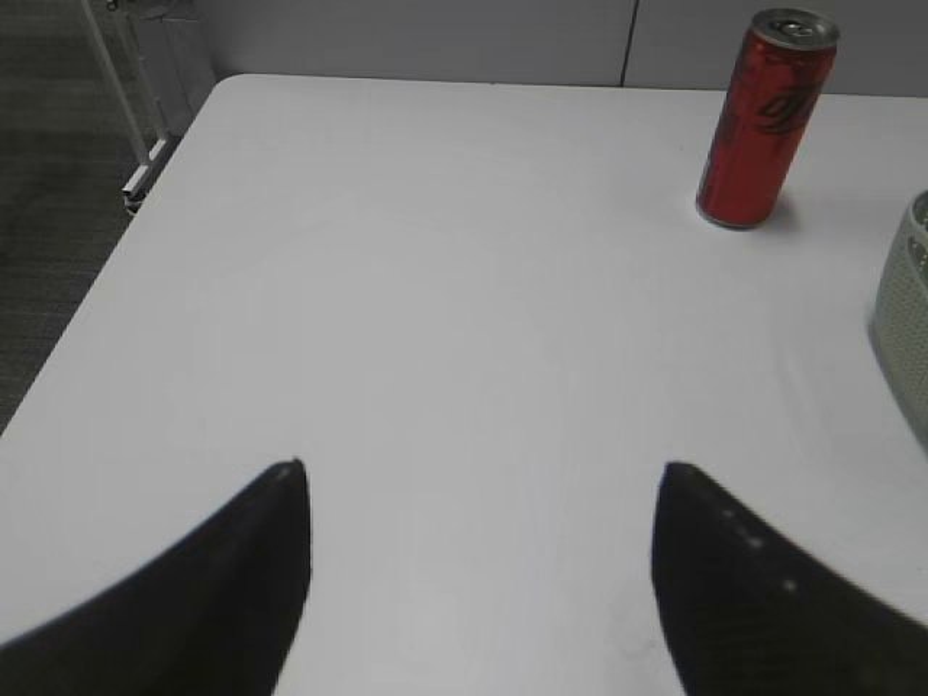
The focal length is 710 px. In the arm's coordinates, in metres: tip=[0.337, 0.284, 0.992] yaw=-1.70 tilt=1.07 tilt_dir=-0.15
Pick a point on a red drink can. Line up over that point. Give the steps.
Red drink can: pixel (763, 119)
Spot straight below the gripper: below the image
Offset right in the image ≈ 0.194 m
Offset up in the image ≈ 0.361 m
Image right, in the arm's axes = (cos(yaw), sin(yaw)) = (cos(-1.70), sin(-1.70)) = (-0.129, -0.992)
Image up, in the arm's axes = (-sin(yaw), cos(yaw)) = (0.992, -0.129)
Move = offset right * image right + offset up * image up = 0.194 * (-0.129, -0.992) + 0.361 * (0.992, -0.129) = (0.333, -0.239) m
Goal = tip + move = (0.337, 0.284) + (0.333, -0.239) = (0.670, 0.045) m
Length of the move = sqrt(0.333^2 + (-0.239)^2) = 0.410 m
Already lined up (within 0.02 m)? 0.410 >= 0.02, so no
